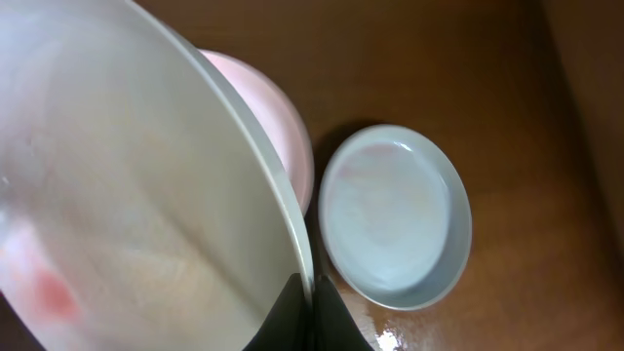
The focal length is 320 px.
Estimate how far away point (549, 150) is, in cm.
46.7
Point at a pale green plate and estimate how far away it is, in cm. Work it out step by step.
Position in the image: (395, 229)
Edges: (395, 125), (395, 309)
Span in the image = 309 - 125 = 184 px
Real span ≈ 18.8 cm
Distance = focal length · real span / span in the image = 320 · 18.8 / 184 = 32.7 cm
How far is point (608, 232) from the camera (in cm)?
47.5
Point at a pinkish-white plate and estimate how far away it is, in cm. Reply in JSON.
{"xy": [285, 127], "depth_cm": 28.9}
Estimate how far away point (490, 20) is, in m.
0.488
